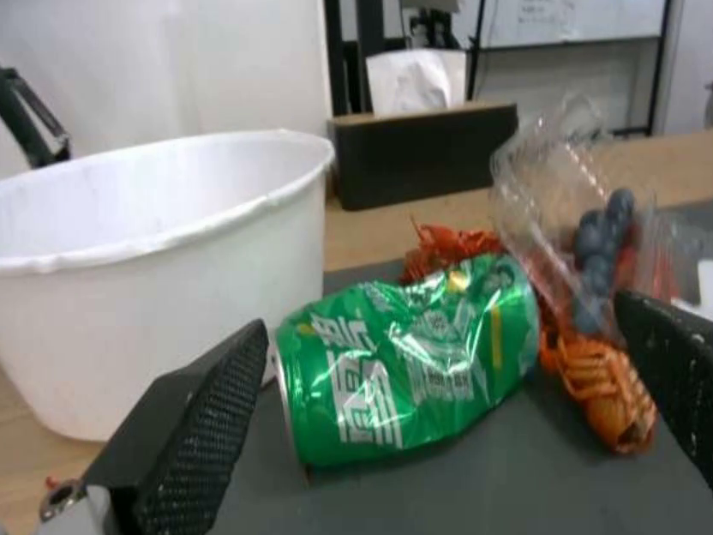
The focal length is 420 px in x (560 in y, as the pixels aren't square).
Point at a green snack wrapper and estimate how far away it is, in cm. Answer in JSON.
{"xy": [391, 369], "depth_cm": 19.8}
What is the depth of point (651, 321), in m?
0.103
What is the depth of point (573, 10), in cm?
240.7
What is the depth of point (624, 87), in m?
2.893
